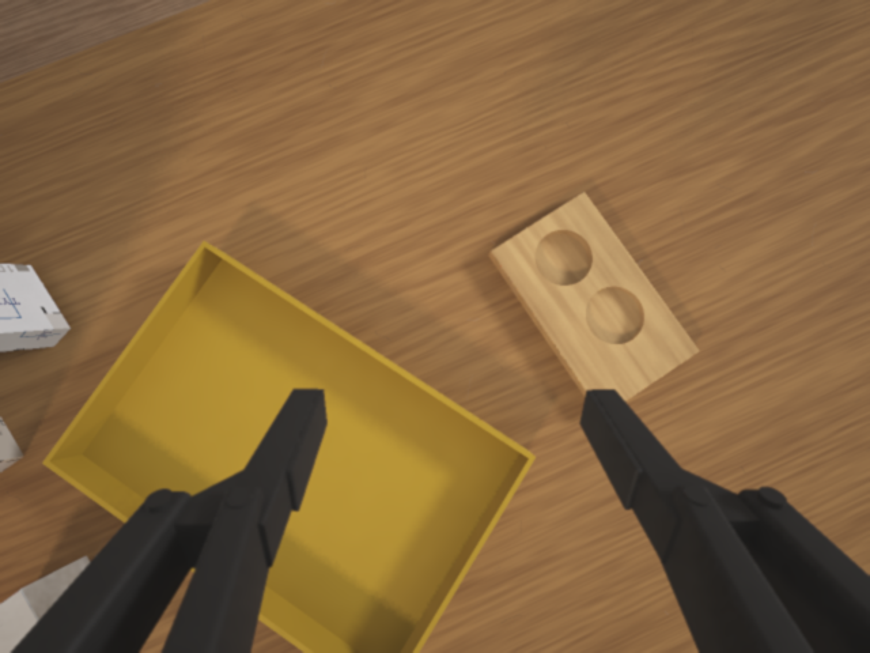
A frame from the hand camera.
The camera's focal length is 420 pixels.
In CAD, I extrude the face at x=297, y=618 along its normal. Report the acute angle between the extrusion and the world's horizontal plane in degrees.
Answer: About 1 deg
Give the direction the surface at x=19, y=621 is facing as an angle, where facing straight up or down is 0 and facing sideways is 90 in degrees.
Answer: About 0 deg
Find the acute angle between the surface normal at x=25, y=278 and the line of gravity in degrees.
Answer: About 72 deg
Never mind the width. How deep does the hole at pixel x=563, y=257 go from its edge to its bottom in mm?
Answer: About 7 mm
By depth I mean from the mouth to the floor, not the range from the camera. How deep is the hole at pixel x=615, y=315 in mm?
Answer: About 5 mm
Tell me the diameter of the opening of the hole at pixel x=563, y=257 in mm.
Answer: About 31 mm
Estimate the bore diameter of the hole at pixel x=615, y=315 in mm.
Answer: About 31 mm
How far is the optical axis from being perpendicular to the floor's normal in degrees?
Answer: About 83 deg
